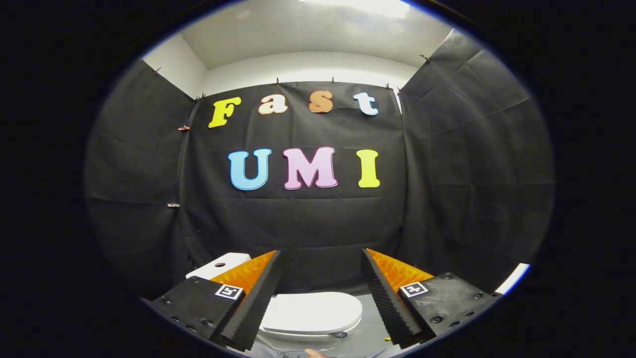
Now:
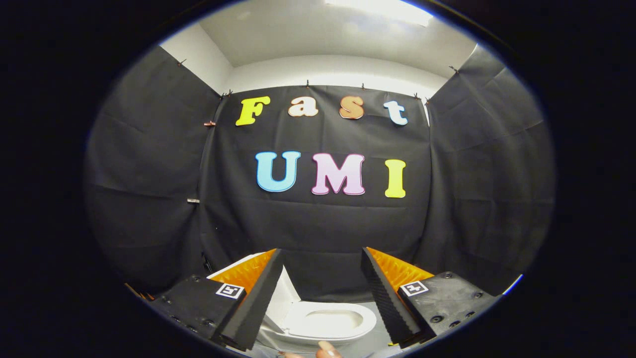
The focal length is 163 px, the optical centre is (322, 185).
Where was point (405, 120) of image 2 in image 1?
[376, 110]
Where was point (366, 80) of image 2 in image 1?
[337, 74]
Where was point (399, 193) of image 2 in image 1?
[373, 183]
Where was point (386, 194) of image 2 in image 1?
[360, 184]
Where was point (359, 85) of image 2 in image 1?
[329, 79]
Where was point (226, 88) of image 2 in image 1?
[199, 92]
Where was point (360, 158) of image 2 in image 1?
[331, 150]
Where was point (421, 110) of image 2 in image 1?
[393, 100]
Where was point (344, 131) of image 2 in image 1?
[313, 125]
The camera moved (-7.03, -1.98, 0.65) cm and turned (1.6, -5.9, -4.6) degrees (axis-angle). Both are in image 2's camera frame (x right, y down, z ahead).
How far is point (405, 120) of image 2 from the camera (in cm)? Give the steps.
In image 1: (376, 110)
Lens distortion: too large to triangulate
Estimated depth ≈ 116.7 cm
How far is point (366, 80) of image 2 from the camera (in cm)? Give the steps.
In image 1: (337, 74)
Lens distortion: too large to triangulate
Estimated depth ≈ 133.7 cm
